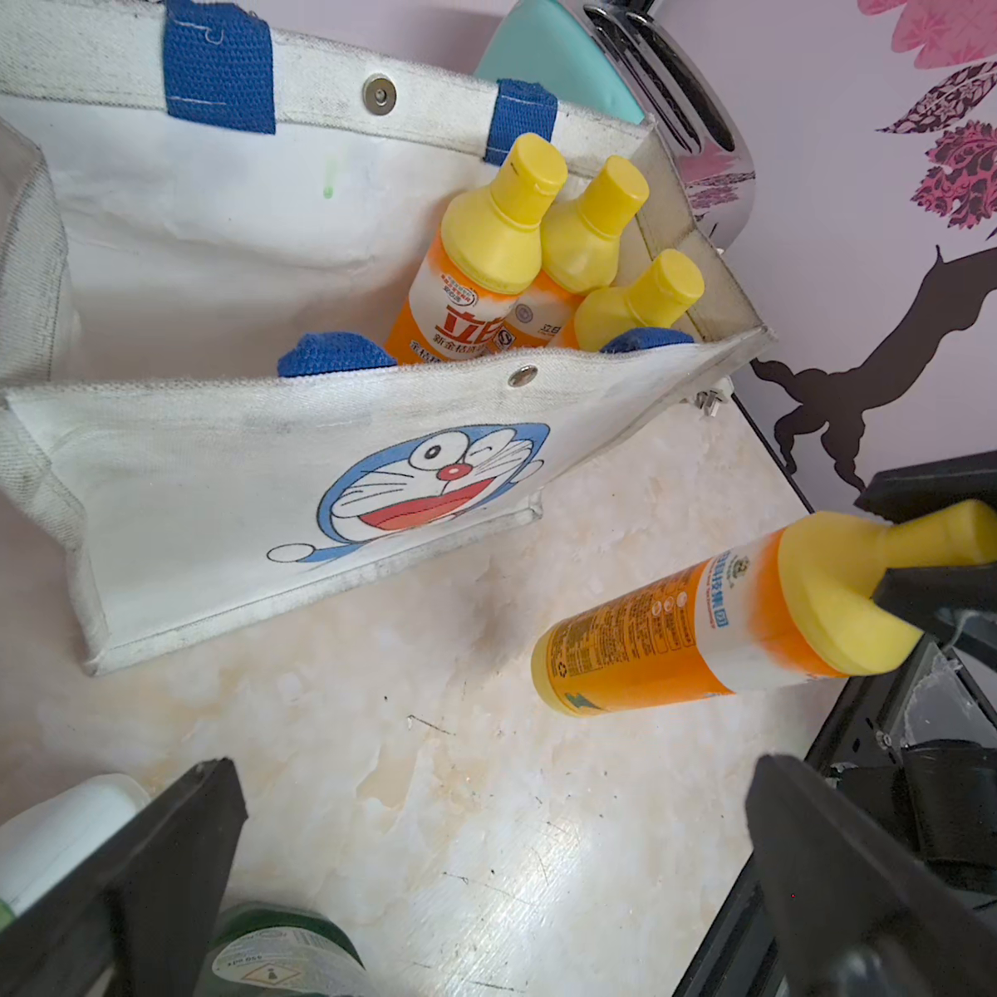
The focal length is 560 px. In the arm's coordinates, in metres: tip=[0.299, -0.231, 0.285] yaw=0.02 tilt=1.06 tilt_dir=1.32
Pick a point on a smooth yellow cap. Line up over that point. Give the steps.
Smooth yellow cap: at (531, 178)
Going straight down, the gripper lands at: (275, 813)
Gap right in the image ≈ 0.034 m
Gap up in the image ≈ 0.224 m
Image right, in the arm's axes = (cos(yaw), sin(yaw)) = (cos(0.02), sin(0.02)) = (1.000, 0.020)
Image up, in the arm's axes = (-sin(yaw), cos(yaw)) = (-0.020, 1.000)
Move = gap right × image right + gap up × image up = 0.034 × (1.000, 0.020) + 0.224 × (-0.020, 1.000) = (0.030, 0.225) m
New position = tip + move = (0.299, -0.231) + (0.030, 0.225) = (0.329, -0.006) m
Length of the move = √(0.030² + 0.225²) = 0.227 m
Already lined up (within 0.02 m)? 0.227 ≥ 0.02, so no
